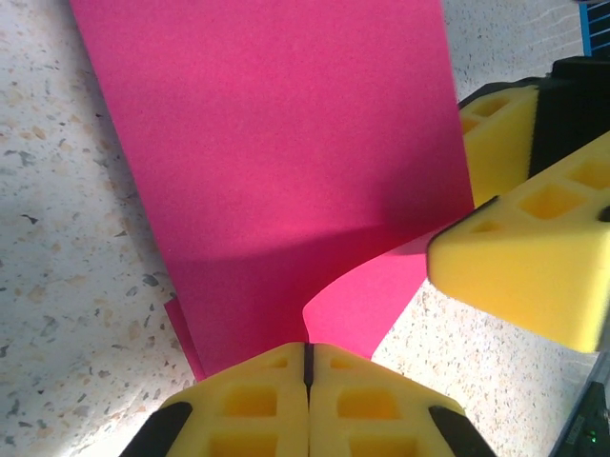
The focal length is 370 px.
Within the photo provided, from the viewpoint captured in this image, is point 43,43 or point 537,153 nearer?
point 43,43

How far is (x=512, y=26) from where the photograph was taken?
31.3 cm

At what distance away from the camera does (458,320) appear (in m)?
0.231

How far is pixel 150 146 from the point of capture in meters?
0.100

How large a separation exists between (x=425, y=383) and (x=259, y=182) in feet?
0.520

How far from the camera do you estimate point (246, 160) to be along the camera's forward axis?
0.353 feet

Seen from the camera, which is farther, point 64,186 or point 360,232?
point 360,232

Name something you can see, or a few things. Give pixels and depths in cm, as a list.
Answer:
- paper [276, 144]: 10.9 cm

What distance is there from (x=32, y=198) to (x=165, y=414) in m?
0.068

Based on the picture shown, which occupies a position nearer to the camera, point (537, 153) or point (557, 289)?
point (557, 289)

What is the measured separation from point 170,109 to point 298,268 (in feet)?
0.195

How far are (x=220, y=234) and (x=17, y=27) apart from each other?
0.073 m

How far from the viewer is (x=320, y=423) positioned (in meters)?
0.059

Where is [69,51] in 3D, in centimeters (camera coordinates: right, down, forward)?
(-6.4, -4.8, 10.0)

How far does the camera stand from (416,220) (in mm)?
120

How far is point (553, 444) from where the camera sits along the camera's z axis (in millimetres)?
332

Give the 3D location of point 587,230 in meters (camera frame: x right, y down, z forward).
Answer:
(0.056, 0.001, 0.073)

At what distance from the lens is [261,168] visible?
0.109 metres
